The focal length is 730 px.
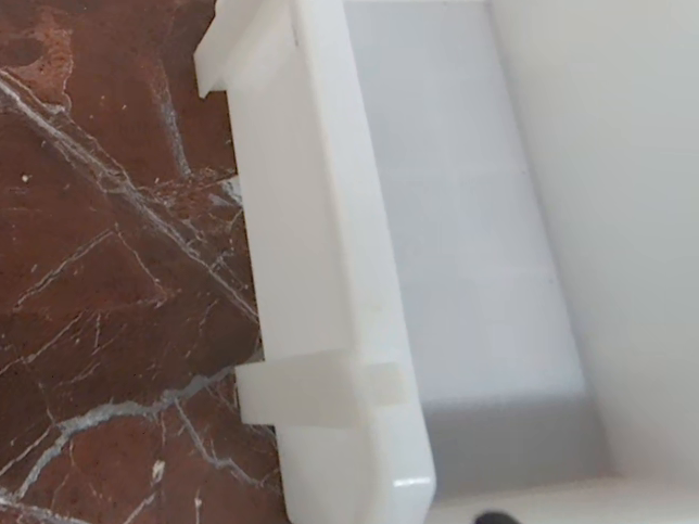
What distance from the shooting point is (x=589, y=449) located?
25.5cm

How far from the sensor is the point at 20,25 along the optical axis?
0.203 metres

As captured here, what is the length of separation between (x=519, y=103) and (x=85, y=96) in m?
0.146

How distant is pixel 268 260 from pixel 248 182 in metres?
0.026

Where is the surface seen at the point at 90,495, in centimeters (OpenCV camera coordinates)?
(-6.8, 5.8, 19.3)

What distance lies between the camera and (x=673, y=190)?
229 millimetres

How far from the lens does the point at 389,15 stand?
258 millimetres

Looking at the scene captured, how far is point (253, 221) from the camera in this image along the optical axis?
21.7 centimetres

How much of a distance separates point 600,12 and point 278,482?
15.7cm

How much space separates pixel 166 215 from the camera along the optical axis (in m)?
0.214

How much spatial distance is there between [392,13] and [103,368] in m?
0.147

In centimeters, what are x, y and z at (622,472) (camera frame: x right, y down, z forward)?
(7.0, 5.3, 25.4)

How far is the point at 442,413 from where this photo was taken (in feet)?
0.780

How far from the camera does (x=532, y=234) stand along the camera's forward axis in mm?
263

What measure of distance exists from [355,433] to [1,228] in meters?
0.110

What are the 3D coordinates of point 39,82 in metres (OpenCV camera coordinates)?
(-0.092, -0.050, 0.203)

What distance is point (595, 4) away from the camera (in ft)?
0.790
